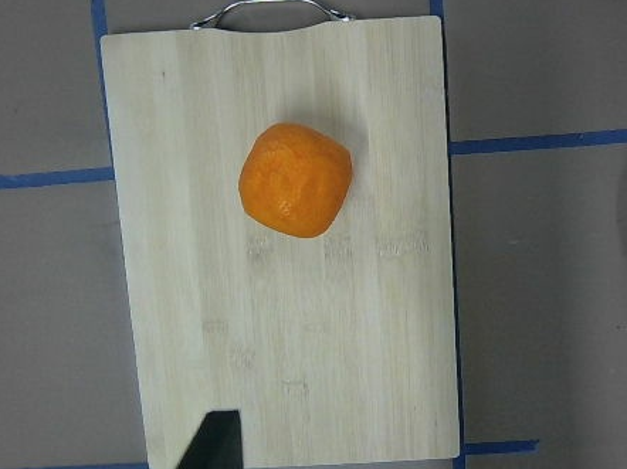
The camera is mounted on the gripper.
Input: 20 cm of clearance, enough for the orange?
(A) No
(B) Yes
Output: (B)
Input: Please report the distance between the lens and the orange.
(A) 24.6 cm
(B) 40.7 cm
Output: (B)
